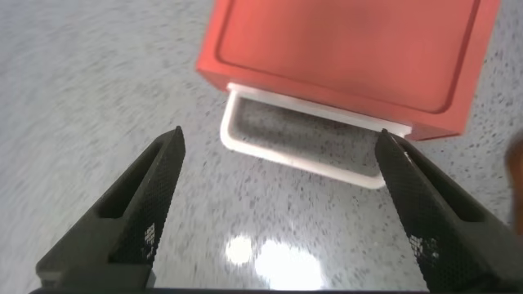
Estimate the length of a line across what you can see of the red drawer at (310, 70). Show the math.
Physical span ≈ 19.9 cm
Edges: (197, 70), (480, 70)
Apparent span = 480 − 197 = 283 px
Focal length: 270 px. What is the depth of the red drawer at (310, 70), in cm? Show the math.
Distance from the camera = focal length × physical span ÷ apparent span = 270 × 19.9 ÷ 283 = 19.0 cm
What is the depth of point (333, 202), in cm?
26.0
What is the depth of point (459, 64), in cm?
18.1
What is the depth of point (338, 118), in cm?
21.4
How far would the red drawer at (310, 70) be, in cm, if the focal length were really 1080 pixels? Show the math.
Distance from the camera = focal length × physical span ÷ apparent span = 1080 × 19.9 ÷ 283 = 75.9 cm
